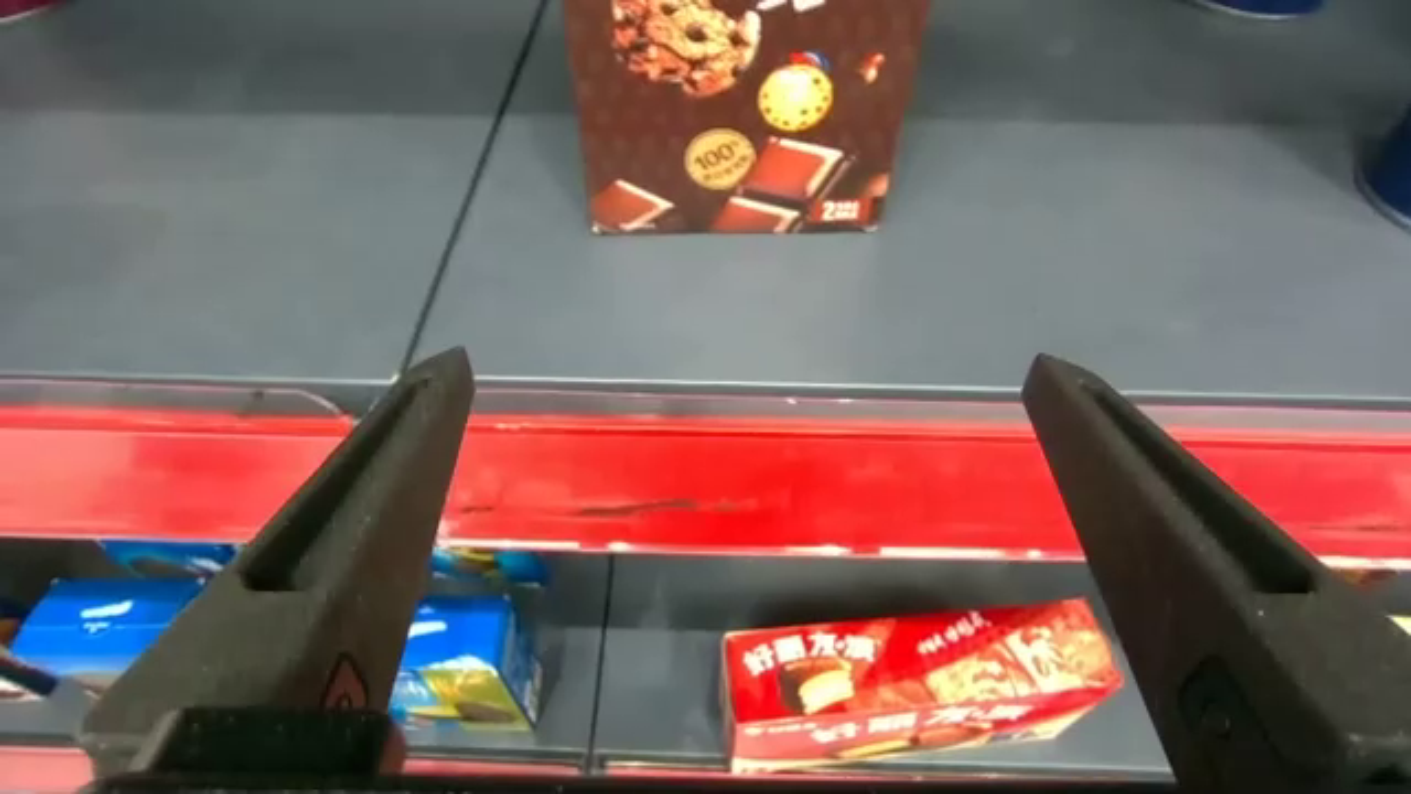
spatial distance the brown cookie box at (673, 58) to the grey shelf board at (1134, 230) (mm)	157
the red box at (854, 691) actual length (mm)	239
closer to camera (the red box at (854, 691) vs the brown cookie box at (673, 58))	brown cookie box
